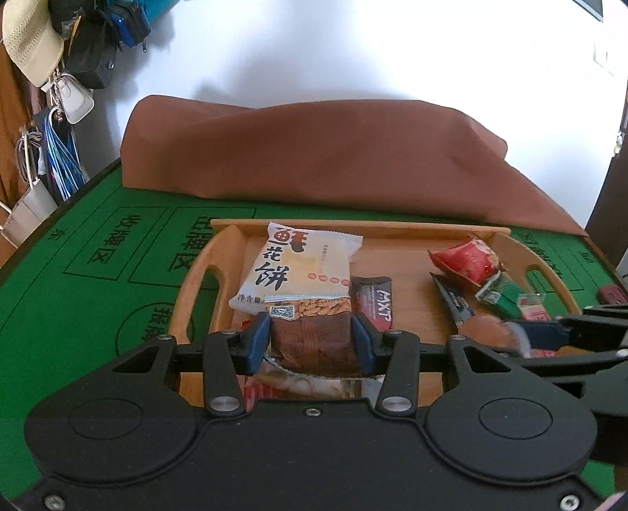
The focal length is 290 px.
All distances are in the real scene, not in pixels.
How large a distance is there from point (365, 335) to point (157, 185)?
0.41 metres

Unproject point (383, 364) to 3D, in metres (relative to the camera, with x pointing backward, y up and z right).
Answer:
(-0.097, -0.041, 0.025)

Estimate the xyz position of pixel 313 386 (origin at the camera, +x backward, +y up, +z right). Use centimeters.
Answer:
(-16.0, -8.1, 0.1)

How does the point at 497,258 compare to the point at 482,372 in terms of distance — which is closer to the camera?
the point at 482,372

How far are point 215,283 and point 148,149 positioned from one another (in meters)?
0.25

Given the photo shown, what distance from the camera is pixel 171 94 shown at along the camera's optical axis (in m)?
0.75

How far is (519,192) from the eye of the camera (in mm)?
386

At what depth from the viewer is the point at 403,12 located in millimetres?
586

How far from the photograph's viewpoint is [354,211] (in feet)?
1.27

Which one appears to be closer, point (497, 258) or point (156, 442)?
point (156, 442)

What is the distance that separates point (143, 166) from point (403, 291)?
0.40m

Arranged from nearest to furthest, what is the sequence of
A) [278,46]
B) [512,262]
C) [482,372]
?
[482,372]
[512,262]
[278,46]

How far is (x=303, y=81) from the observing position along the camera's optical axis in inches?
28.96

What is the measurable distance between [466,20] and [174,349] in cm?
98.5

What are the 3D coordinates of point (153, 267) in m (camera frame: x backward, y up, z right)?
(-0.282, -0.020, -0.170)

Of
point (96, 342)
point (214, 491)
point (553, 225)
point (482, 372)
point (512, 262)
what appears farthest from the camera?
point (553, 225)

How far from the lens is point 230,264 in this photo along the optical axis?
0.859 ft

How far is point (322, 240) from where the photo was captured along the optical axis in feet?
0.86

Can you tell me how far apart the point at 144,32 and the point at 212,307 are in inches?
26.00

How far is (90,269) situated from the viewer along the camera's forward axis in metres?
0.27

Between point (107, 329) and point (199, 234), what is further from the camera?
point (199, 234)

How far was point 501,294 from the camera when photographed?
23.2 centimetres

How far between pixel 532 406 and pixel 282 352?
113 mm
